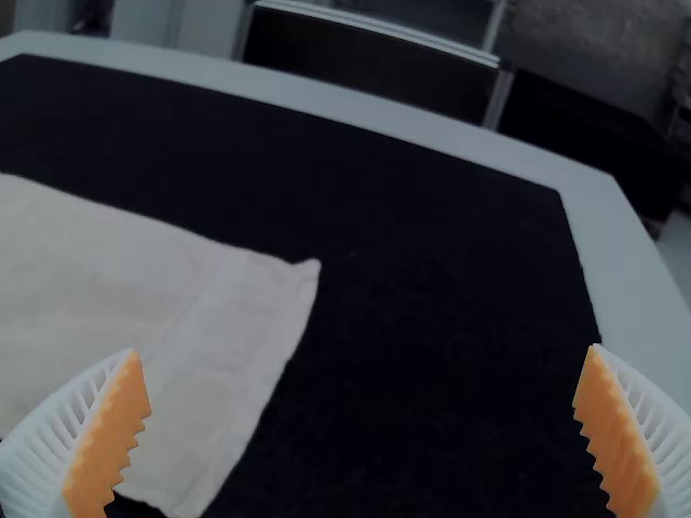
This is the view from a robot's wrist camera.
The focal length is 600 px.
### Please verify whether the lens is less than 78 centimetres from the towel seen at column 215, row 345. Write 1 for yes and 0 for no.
1

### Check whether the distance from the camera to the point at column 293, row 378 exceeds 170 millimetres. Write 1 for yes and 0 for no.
1

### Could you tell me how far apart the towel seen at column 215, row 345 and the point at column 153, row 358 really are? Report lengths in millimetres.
Roughly 46 millimetres in a straight line.

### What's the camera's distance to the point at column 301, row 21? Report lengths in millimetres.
Depth: 1555 millimetres.

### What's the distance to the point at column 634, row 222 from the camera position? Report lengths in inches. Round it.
Estimated at 34 inches.

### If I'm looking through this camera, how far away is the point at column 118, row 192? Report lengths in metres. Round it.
Depth: 0.53 metres.

